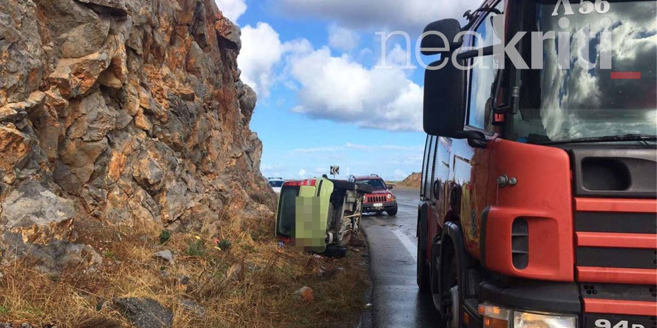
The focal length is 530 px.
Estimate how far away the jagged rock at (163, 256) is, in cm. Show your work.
Endpoints: (154, 253), (174, 263)
Physical span ~ 31.2 cm
Span in pixels = sqrt((174 - 154)**2 + (263 - 253)**2) = 22 px
Depth = focal length * physical span / span in pixels = 530 * 31.2 / 22 = 751.6 cm
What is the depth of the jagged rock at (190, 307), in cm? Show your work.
Endpoints: (179, 299), (204, 314)
Physical span ~ 31.5 cm
Span in pixels = sqrt((204 - 179)**2 + (314 - 299)**2) = 29 px
Depth = focal length * physical span / span in pixels = 530 * 31.5 / 29 = 575.7 cm
